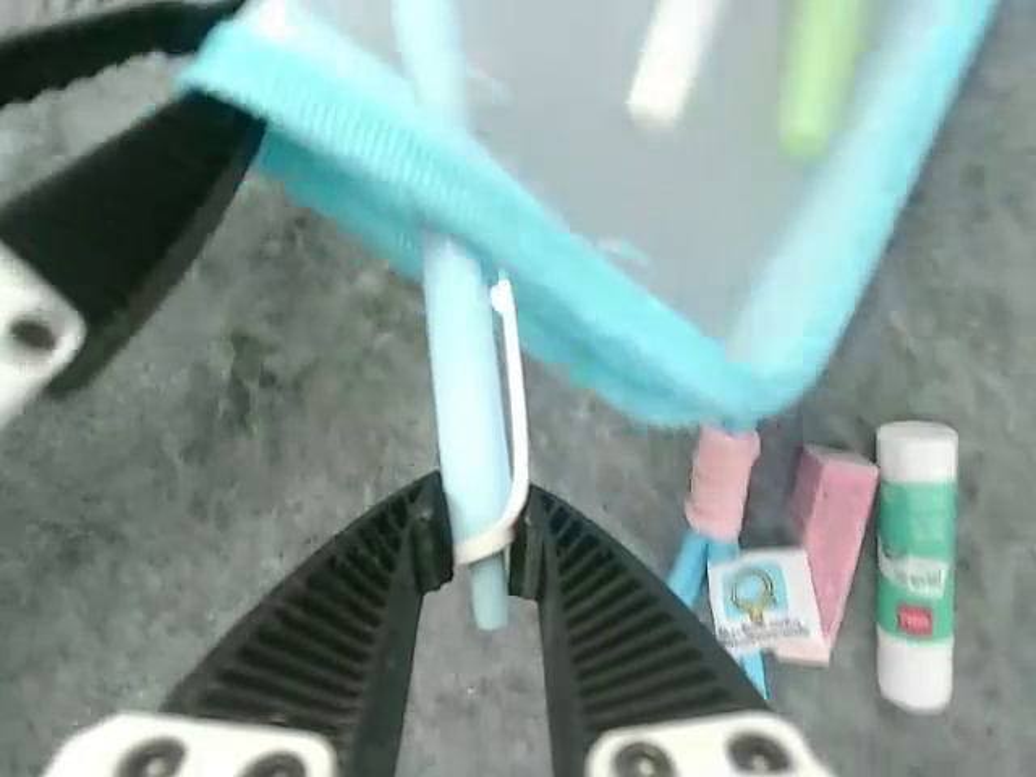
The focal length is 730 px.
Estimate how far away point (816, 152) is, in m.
0.193
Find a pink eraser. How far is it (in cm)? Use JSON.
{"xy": [834, 544], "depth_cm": 20.1}
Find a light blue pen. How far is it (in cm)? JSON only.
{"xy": [460, 374], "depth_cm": 12.4}
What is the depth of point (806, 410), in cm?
20.9
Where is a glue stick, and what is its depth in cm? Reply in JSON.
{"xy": [917, 559], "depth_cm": 20.1}
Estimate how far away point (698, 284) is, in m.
0.199
